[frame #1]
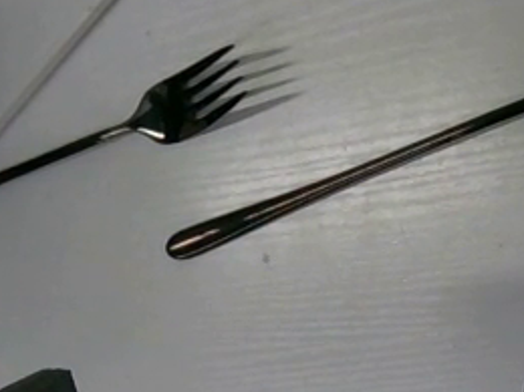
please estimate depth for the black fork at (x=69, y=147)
32.6 centimetres.

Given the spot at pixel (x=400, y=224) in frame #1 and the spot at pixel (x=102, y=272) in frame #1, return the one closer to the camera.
Looks like the spot at pixel (x=400, y=224) in frame #1.

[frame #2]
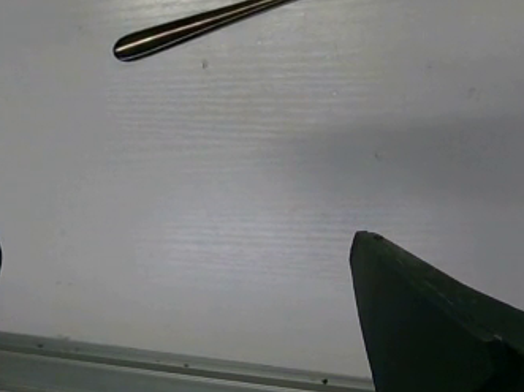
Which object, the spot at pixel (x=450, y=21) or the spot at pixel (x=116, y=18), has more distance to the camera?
The spot at pixel (x=116, y=18) is the more distant one.

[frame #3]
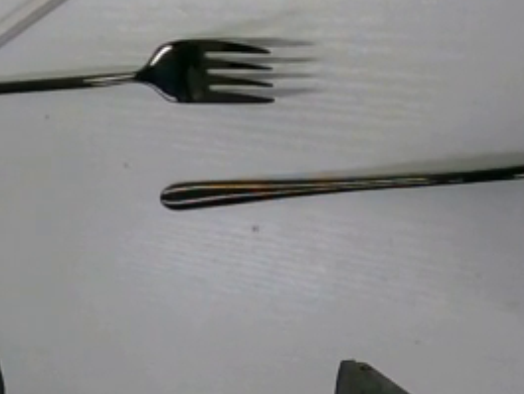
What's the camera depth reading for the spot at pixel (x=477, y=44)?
Approximately 26.0 centimetres.

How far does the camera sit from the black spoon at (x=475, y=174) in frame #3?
Close to 27.0 centimetres.

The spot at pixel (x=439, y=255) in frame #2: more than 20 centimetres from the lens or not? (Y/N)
Y.

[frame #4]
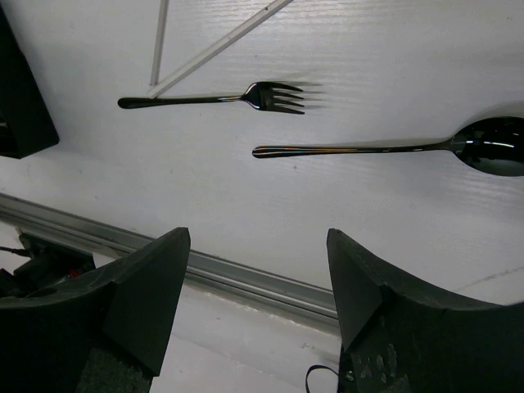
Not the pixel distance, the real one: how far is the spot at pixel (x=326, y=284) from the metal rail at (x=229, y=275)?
About 12.6 centimetres, straight-line.

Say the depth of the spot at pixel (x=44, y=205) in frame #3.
Depth: 34.2 centimetres.

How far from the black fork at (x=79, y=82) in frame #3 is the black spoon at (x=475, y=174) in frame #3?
Roughly 15.5 centimetres.

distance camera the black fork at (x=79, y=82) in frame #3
Somewhere near 31.1 centimetres.

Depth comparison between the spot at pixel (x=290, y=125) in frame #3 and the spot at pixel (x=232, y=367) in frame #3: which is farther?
The spot at pixel (x=232, y=367) in frame #3, I'd say.

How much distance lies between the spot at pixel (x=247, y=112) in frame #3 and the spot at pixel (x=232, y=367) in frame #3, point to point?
About 11.3 centimetres apart.

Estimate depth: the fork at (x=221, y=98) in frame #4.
The camera is 27.6 centimetres from the fork at (x=221, y=98) in frame #4.

